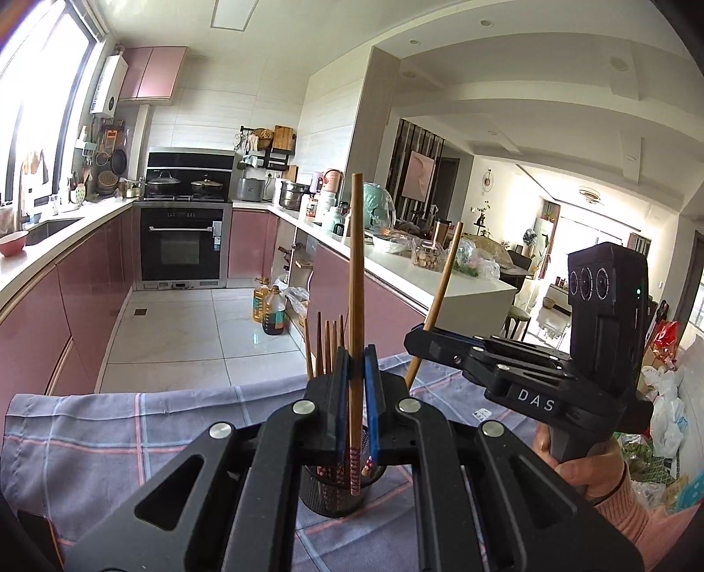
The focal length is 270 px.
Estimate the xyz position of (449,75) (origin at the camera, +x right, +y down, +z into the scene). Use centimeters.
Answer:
(88.7, -196.4, 185.5)

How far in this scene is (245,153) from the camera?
7.768ft

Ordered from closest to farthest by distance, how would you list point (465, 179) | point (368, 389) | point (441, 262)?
point (368, 389) → point (441, 262) → point (465, 179)

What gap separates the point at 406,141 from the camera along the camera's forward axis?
3370mm

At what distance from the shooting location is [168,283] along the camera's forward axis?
1997mm

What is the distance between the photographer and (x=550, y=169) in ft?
10.298

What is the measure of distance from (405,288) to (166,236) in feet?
6.676

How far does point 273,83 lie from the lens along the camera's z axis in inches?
86.45

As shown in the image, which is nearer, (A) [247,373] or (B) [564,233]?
(A) [247,373]

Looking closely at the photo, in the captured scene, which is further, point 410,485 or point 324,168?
point 324,168

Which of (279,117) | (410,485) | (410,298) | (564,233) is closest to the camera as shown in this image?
(410,485)

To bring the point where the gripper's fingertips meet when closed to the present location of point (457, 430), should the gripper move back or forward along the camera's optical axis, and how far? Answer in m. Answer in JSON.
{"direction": "back", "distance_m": 0.057}

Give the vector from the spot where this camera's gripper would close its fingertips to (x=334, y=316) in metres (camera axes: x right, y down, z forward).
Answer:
(-0.096, 0.120, 1.189)

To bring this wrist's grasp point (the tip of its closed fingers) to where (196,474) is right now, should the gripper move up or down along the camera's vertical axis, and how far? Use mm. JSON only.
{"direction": "down", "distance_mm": 17}

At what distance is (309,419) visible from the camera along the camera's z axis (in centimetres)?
7.6

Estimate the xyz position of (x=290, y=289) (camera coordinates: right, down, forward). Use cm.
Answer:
(-43.4, 3.3, 182.1)

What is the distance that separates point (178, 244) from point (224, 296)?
24.44 inches

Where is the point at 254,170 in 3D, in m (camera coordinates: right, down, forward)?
(-1.026, -1.182, 2.496)

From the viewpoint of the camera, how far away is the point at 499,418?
420mm

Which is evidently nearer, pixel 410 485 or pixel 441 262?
pixel 410 485

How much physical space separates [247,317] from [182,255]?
2.737 ft

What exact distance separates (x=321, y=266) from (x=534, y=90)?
219.5cm

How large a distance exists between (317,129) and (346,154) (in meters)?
0.702

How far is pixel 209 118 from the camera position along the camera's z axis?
2039 mm

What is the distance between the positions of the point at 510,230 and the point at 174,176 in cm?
618.2

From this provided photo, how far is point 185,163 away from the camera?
6.579ft

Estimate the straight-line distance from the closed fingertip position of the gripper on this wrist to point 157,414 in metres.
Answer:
0.354
